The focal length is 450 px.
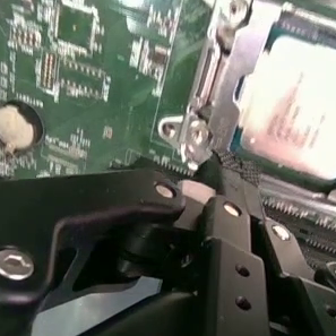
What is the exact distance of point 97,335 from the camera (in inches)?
2.74

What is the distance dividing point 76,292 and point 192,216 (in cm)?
3.7

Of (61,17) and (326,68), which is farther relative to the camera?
(61,17)

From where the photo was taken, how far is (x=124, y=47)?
0.173 metres

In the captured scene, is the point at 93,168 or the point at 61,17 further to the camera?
the point at 93,168

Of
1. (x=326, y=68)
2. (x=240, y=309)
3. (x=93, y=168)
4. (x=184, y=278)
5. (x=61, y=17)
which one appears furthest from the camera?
(x=93, y=168)

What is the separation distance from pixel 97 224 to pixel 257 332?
1.50 inches

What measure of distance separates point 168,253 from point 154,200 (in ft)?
0.048

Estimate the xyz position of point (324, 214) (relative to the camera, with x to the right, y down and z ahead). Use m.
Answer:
(0.062, 0.018, 0.175)

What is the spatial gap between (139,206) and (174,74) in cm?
8.3

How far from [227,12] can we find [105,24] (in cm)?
4.8

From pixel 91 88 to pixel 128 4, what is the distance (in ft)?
0.121

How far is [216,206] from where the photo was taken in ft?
0.384

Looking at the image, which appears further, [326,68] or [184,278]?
[326,68]

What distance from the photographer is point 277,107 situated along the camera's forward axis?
155mm

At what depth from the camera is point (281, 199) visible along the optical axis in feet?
0.583

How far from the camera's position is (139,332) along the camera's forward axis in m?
0.073

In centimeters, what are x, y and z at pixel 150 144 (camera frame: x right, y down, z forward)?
(-0.7, -0.9, 18.7)

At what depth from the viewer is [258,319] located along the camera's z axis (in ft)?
0.253

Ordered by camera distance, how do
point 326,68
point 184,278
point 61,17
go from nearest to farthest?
1. point 184,278
2. point 326,68
3. point 61,17

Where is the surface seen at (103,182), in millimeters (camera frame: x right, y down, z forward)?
(-14, 3, 103)

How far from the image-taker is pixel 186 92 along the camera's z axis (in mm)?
173

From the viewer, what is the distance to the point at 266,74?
15.2 centimetres
